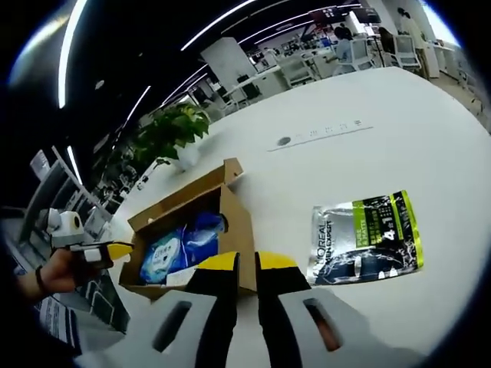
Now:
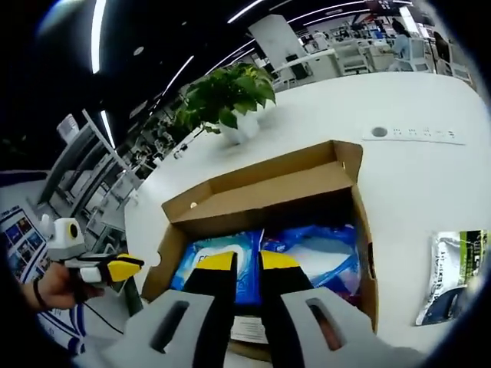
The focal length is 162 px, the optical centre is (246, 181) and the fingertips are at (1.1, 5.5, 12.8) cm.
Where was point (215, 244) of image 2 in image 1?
[164, 241]
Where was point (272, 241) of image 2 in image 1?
[189, 230]
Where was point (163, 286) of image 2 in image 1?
[134, 277]
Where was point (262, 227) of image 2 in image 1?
[185, 222]
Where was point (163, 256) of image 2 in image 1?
[132, 255]
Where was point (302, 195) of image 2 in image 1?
[196, 197]
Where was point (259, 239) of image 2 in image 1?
[182, 231]
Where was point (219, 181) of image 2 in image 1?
[166, 201]
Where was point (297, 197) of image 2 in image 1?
[194, 198]
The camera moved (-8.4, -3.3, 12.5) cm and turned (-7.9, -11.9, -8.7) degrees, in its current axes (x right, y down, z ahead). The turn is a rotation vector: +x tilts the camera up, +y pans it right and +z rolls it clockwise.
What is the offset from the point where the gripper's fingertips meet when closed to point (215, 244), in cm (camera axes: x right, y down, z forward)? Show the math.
Match in image 1: (164, 241)
Lens distortion: too large to triangulate
Depth by eye ≈ 24.0 cm
Right of the camera ≈ -4.8 cm
Down from the camera ≈ 10.0 cm
From the fingertips = (right, down, depth) - fingertips = (-4.8, 10.0, 24.0) - (1.1, 5.5, 12.8) = (-5.9, 4.5, 11.2) cm
Would closing now pinch that exact spot? no
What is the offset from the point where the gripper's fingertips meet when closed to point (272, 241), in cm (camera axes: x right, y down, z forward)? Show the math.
Match in image 1: (189, 230)
Lens distortion: too large to triangulate
Depth by eye ≈ 18.0 cm
Right of the camera ≈ 3.1 cm
Down from the camera ≈ 7.2 cm
From the fingertips = (right, down, depth) - fingertips = (3.1, 7.2, 18.0) - (1.1, 5.5, 12.8) = (2.0, 1.7, 5.2) cm
Would closing now pinch that exact spot? no
